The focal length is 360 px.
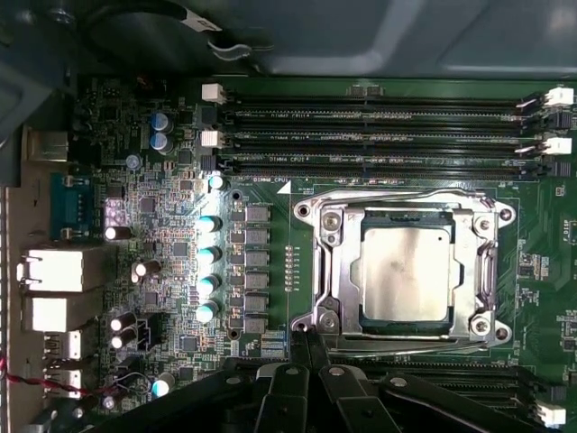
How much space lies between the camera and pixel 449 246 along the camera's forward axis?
16.0 cm

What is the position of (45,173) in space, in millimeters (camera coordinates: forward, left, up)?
(156, 106, 22)

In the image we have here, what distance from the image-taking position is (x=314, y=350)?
0.136 metres

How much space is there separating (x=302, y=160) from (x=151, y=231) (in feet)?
0.262

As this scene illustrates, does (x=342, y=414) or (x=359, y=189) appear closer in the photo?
(x=342, y=414)

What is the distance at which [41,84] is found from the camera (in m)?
0.119

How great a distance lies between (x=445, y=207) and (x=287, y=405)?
11.8 centimetres

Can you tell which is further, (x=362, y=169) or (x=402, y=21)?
(x=362, y=169)

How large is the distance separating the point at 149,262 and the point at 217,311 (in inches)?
1.56

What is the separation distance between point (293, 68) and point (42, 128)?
0.369 ft

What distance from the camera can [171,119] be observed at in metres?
0.169

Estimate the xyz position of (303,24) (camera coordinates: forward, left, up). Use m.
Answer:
(0.133, -0.006, 0.074)

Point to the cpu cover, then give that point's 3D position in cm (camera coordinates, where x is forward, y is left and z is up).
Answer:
(482, 261), at (16.1, -8.9, -1.7)

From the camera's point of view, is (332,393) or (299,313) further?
(299,313)

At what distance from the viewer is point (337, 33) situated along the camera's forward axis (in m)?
0.138

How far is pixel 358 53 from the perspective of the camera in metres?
0.153

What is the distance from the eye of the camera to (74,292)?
151 millimetres

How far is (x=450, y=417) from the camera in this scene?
0.088 m
